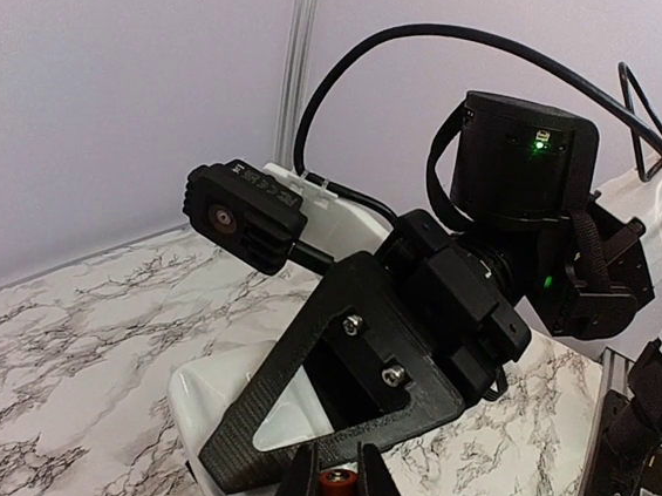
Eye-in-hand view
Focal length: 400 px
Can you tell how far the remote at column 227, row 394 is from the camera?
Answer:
114 mm
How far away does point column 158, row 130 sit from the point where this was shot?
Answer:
602 mm
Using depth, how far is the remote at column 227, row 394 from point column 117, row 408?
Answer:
305 mm
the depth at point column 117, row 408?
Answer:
332 mm
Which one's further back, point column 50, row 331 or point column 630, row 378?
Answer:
Point column 50, row 331
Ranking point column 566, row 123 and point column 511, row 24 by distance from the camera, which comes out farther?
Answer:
Point column 511, row 24
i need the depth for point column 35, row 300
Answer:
435 mm
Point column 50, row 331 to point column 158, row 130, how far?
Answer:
366 mm
